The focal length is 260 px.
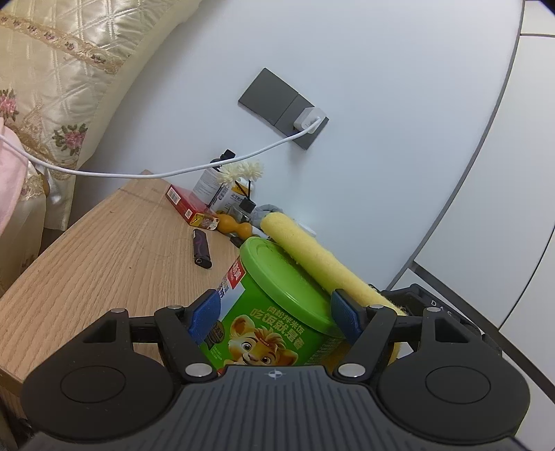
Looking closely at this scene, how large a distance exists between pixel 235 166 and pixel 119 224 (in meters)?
0.197

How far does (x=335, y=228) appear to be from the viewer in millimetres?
610

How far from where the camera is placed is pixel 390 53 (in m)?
0.464

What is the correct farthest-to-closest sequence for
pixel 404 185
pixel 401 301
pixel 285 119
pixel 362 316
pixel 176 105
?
1. pixel 404 185
2. pixel 285 119
3. pixel 176 105
4. pixel 401 301
5. pixel 362 316

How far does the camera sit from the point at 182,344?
0.073 meters

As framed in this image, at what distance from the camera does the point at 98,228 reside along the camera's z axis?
0.653ft

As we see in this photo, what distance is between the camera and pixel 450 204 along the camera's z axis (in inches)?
26.23

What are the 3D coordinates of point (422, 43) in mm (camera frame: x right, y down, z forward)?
(385, -494, 464)

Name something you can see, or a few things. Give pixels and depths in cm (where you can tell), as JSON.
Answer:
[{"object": "green container", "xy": [264, 333]}, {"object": "wall socket", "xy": [283, 106], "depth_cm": 46.4}, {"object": "green lid", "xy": [278, 278]}, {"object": "white charger cable", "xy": [138, 176]}, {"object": "wooden table", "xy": [104, 250], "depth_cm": 18.3}, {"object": "yellow cloth", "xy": [312, 260]}]

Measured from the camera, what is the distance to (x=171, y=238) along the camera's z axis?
28.6cm

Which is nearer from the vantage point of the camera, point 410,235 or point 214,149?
point 214,149

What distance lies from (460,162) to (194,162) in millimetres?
750

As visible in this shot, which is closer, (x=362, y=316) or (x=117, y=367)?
(x=117, y=367)

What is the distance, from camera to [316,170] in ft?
1.776

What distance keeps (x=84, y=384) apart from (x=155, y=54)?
1.686 ft

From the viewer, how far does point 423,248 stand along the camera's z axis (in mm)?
695

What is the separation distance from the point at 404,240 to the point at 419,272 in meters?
0.107

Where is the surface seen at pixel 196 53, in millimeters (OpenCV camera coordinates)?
(-146, -332, 383)
